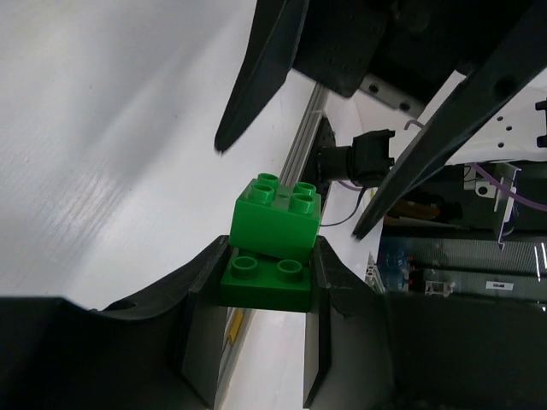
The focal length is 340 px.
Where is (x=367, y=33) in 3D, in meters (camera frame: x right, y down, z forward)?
(0.046, -0.085, 0.163)

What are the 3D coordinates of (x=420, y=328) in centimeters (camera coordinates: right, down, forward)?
(1.4, 1.2, 3.2)

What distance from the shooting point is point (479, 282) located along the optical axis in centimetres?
437.5

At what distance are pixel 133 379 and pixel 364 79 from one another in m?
0.179

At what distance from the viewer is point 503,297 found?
4.331m

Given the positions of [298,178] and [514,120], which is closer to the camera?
[514,120]

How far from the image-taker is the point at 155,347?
6.4 cm

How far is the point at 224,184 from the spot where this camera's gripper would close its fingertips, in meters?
0.255

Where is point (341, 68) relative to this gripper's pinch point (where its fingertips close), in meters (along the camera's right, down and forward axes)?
(0.043, -0.093, 0.033)

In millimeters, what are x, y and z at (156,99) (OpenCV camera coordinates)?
(-107, -100, 307)

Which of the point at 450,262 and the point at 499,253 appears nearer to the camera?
the point at 499,253

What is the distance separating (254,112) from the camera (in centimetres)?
16.8

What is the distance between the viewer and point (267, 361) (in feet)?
1.565

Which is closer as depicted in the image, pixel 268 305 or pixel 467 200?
pixel 268 305

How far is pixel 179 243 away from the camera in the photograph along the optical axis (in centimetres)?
33.3

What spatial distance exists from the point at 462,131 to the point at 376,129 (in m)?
0.796

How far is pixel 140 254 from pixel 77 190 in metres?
0.077

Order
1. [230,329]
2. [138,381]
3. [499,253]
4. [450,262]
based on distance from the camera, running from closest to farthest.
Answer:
[138,381] < [230,329] < [499,253] < [450,262]

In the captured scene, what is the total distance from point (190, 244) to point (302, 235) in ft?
0.795

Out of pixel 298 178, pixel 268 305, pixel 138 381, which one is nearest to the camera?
pixel 138 381

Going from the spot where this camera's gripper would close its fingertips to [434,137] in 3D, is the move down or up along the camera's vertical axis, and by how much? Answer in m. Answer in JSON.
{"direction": "up", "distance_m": 0.046}

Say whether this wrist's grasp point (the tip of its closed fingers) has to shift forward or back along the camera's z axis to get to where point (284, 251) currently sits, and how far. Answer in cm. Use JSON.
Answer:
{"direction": "back", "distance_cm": 2.3}

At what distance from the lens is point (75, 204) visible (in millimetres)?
241

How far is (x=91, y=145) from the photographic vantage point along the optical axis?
0.827ft

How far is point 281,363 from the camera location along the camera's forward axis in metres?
0.514

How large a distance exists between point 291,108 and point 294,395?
47.7 centimetres
